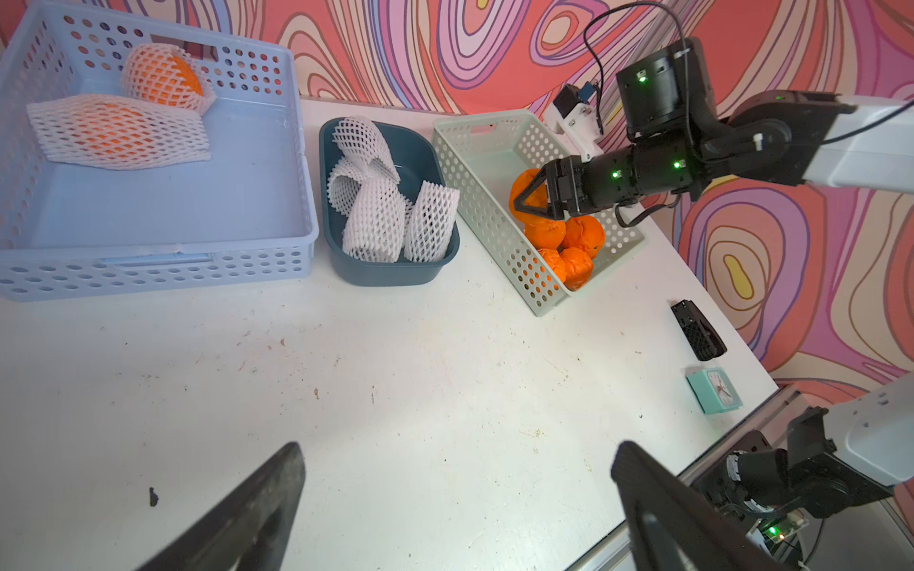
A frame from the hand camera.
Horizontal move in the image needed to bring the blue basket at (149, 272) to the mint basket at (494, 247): right.
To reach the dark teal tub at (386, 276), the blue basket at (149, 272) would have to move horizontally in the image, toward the right.
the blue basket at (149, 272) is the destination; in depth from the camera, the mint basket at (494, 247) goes closer
